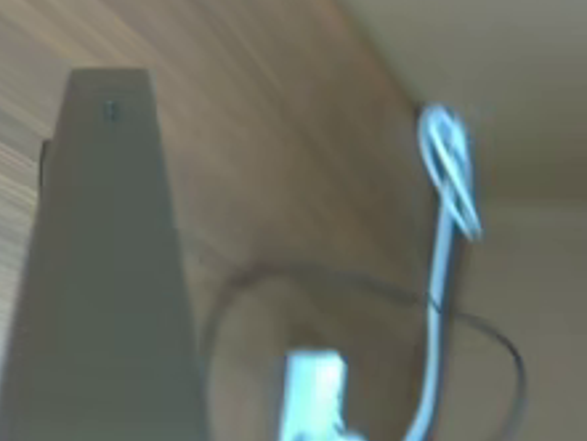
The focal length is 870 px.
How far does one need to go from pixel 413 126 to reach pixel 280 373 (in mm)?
312

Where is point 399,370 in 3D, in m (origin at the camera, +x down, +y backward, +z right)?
(0.148, -0.869, 0.100)

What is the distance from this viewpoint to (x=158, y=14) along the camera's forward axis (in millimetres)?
481

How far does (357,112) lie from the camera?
2.407ft

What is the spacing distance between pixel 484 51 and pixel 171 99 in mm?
336

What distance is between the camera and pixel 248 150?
0.58m

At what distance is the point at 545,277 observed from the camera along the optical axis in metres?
1.01

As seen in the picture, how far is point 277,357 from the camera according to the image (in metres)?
0.63

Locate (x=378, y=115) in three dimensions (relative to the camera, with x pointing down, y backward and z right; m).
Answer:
(-0.087, -0.775, 0.067)

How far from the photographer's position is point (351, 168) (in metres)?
0.73

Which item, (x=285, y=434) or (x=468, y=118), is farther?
(x=468, y=118)

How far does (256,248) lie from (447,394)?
493mm

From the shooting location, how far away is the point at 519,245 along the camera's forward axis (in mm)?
1031

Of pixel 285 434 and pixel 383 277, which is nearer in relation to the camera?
pixel 285 434

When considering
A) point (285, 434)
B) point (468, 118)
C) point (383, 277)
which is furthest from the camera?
point (468, 118)

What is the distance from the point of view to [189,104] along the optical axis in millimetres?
514

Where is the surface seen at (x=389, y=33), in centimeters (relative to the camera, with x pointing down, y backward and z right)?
(-14.6, -73.5, 7.0)

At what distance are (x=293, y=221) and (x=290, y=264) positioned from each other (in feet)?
0.10

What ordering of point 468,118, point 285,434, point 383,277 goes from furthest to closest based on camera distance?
point 468,118 → point 383,277 → point 285,434

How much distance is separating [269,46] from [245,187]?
9.6 centimetres

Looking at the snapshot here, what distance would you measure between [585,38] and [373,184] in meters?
0.19

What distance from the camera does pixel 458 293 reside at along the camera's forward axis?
40.36 inches
